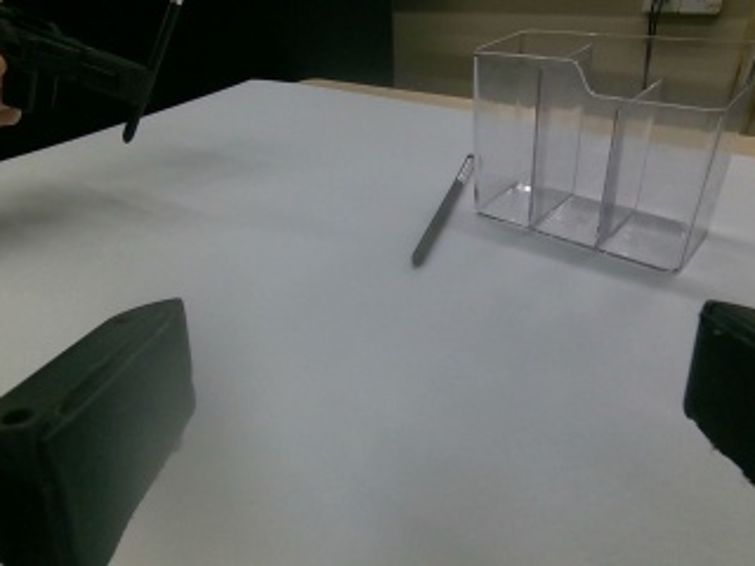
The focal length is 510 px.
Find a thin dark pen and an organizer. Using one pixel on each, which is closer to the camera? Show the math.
Thin dark pen: pixel (428, 234), depth: about 31.4 cm
Organizer: pixel (612, 112), depth: about 24.3 cm
Compare the depths: 24.3 < 31.4
Answer: organizer
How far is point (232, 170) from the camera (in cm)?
43.3
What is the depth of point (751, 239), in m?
0.284
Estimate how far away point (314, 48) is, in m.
1.193
